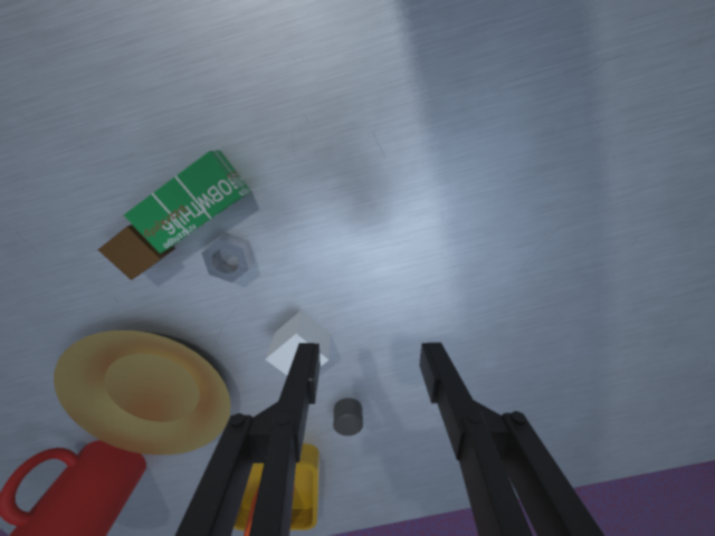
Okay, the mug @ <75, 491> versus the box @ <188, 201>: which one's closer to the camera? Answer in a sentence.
Looking at the mug @ <75, 491> and the box @ <188, 201>, the camera sits closer to the box.
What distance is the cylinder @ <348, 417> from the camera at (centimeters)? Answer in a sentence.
The estimated depth of the cylinder @ <348, 417> from the camera is 29.9 centimeters.
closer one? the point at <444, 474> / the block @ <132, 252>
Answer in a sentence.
The nearer to the camera, of the point at <444, 474> and the block @ <132, 252>, is the block @ <132, 252>.
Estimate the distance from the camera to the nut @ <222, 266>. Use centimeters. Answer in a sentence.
The range from the camera to the nut @ <222, 266> is 24.7 centimeters.
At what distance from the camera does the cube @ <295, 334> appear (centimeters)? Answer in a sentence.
The cube @ <295, 334> appears at a camera distance of 24.1 centimeters.
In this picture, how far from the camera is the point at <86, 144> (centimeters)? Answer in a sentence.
The point at <86, 144> has a depth from the camera of 21.5 centimeters.
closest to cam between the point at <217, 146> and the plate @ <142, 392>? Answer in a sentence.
In this photo, of the point at <217, 146> and the plate @ <142, 392>, the one closer to the camera is the point at <217, 146>.
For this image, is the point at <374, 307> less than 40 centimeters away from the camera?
yes
